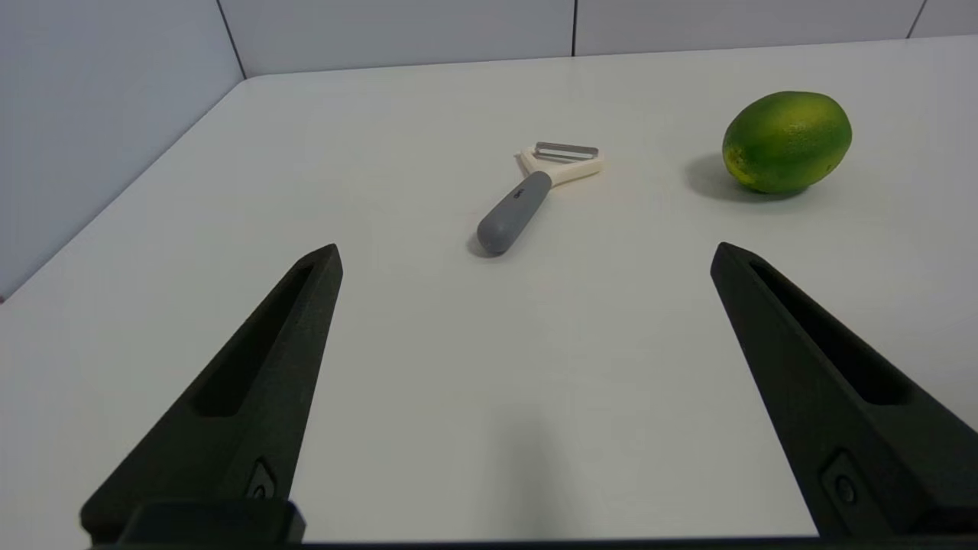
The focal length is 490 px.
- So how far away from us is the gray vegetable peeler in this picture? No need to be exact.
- 15 inches
